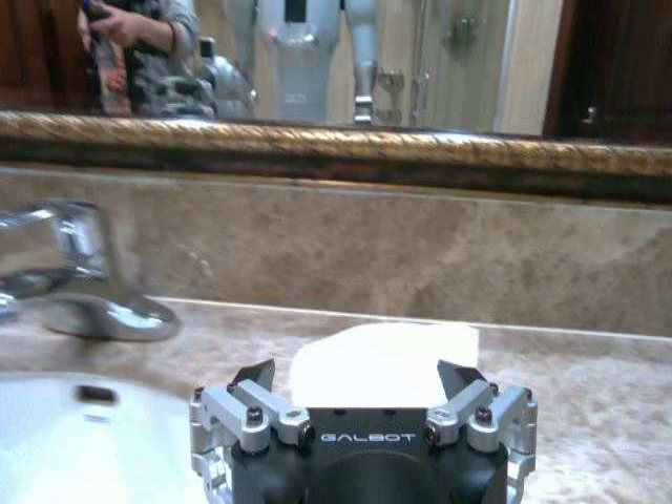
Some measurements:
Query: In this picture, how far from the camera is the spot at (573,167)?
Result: That's 0.383 m.
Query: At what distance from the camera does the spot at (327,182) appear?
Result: About 0.410 m.
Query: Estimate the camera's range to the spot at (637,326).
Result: Close to 0.435 m.
